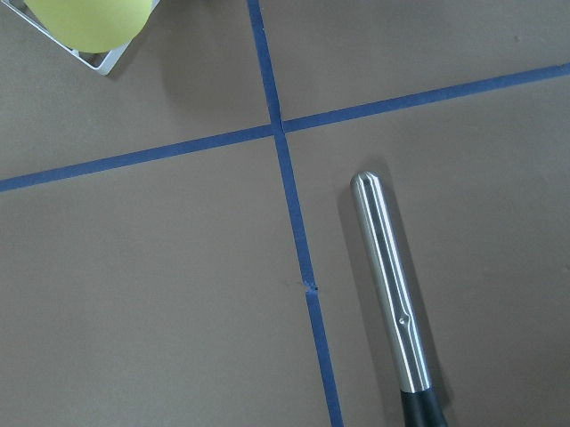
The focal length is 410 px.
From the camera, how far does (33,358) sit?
0.354 m

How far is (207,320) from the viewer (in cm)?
34.7

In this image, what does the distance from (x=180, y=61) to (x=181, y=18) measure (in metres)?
0.037

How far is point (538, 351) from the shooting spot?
33.4cm

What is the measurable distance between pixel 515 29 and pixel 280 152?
21.7 cm

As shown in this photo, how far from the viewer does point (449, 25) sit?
0.341 m

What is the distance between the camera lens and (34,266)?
0.355 m

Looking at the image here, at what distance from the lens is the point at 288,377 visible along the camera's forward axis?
343 mm

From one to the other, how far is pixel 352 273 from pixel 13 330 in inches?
11.57

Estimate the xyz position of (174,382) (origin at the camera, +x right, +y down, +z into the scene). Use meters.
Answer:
(-0.093, 0.141, 0.348)

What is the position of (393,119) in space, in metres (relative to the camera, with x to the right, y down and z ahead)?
(0.089, -0.080, 0.343)

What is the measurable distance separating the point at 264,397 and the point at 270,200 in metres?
0.164

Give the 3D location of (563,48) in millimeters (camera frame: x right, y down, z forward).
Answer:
(227, -137, 337)

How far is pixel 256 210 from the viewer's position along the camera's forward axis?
347 millimetres

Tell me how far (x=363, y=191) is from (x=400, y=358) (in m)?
0.135

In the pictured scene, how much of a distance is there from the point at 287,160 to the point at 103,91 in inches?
6.63

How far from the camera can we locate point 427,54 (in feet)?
1.122

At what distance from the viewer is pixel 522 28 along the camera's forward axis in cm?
33.9
